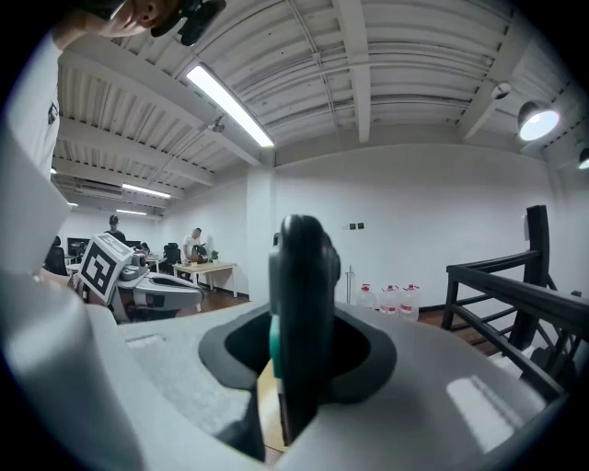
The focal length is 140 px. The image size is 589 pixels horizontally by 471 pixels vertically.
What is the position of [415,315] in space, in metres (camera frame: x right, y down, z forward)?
(1.564, 1.131, 1.317)

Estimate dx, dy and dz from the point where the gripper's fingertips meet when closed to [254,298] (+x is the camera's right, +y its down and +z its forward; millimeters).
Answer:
(-732, 1132, 2099)

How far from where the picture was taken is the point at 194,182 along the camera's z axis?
3.265 metres

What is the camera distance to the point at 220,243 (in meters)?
2.832

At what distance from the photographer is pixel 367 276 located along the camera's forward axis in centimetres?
180.7

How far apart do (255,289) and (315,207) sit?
1.699 meters

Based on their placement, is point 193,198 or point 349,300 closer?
point 349,300

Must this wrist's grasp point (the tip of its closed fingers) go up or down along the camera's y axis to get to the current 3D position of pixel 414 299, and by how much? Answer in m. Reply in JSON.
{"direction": "down", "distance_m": 0.847}

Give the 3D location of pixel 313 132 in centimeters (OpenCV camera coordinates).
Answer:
(27.3, -163.2, 202.5)

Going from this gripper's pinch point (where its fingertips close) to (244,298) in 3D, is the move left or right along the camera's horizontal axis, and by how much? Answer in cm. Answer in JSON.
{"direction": "left", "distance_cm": 104.6}

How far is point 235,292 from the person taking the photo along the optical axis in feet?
8.386

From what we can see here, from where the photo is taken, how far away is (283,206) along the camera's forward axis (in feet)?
7.641

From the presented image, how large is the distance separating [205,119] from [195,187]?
110.82 inches

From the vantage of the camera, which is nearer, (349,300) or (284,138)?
(349,300)

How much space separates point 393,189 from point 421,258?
1056 millimetres

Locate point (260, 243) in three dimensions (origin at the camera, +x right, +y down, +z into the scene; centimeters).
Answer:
(-59.4, 21.2, 222.4)

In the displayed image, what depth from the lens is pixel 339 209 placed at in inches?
79.56

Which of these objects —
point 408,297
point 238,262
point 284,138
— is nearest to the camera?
point 408,297

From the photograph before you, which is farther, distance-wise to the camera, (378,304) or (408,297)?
(378,304)

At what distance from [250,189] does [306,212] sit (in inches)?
43.79

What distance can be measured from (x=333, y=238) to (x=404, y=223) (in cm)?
105.8

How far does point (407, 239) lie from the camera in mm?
1639

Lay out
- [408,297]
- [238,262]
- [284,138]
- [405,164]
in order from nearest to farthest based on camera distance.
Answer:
[408,297] < [405,164] < [284,138] < [238,262]

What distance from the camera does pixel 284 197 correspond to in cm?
233.5

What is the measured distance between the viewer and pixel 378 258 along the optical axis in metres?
1.771

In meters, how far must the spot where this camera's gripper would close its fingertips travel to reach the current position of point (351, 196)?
2.109

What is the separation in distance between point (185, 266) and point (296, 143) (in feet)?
9.989
